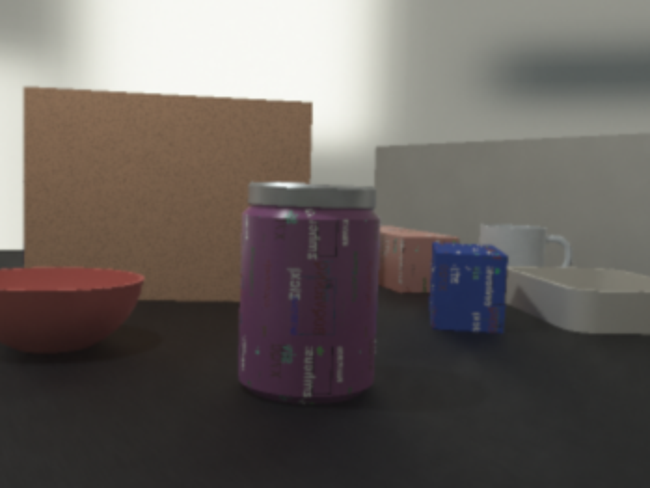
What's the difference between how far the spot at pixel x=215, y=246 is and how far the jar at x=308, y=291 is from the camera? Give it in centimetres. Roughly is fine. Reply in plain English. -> I'd say 36 cm.
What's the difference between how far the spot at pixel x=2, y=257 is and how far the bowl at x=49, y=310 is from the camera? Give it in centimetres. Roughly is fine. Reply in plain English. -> I'd say 62 cm.
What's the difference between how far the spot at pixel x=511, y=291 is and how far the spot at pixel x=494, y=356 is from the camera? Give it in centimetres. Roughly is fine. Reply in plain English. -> I'd say 26 cm.
